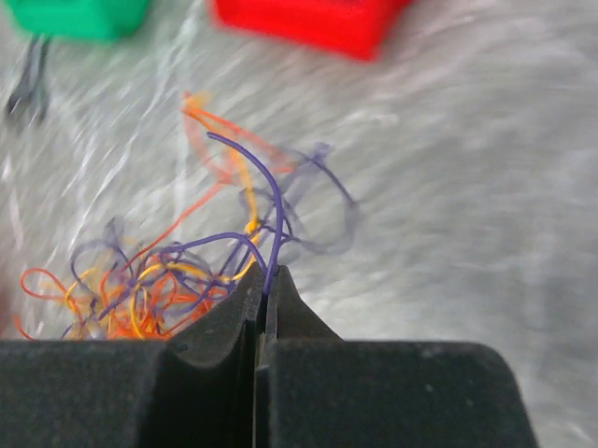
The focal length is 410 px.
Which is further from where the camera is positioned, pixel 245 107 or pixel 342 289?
pixel 245 107

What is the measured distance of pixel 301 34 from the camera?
24.4 cm

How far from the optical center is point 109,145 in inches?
13.27

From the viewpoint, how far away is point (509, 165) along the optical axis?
0.224 meters

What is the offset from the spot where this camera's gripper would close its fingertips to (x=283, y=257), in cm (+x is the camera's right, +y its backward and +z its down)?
(0.1, -11.5, 0.4)

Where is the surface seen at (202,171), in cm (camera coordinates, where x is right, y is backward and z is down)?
(-7.2, -29.8, -3.9)

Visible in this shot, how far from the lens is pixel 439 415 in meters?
0.030

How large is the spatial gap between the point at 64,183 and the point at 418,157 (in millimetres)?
300

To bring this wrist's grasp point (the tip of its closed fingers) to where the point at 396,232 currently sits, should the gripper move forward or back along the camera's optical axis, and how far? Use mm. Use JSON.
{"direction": "forward", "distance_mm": 92}

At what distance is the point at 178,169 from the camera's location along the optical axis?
0.306 meters

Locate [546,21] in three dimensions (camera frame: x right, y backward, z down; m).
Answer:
(0.137, -0.227, -0.112)

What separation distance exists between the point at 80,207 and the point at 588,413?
37.0 centimetres

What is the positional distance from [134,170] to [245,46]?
13.1cm

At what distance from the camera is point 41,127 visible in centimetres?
37.4

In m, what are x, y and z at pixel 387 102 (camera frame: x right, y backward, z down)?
(0.055, -0.254, -0.076)

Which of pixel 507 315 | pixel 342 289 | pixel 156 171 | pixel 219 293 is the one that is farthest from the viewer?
pixel 156 171

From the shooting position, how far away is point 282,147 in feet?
0.906

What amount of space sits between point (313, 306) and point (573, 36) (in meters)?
0.209

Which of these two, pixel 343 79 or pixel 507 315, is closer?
pixel 507 315

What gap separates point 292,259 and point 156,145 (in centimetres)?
15.0

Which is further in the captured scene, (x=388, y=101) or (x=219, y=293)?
(x=219, y=293)

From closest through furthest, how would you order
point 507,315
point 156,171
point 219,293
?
point 507,315
point 219,293
point 156,171

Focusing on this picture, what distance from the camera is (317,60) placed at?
0.904 feet

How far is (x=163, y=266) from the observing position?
299mm

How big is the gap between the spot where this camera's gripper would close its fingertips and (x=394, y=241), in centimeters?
11.3

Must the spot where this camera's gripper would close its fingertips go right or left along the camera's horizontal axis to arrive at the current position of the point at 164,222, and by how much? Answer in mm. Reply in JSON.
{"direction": "left", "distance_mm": 91}

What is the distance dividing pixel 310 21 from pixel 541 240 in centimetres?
17.5
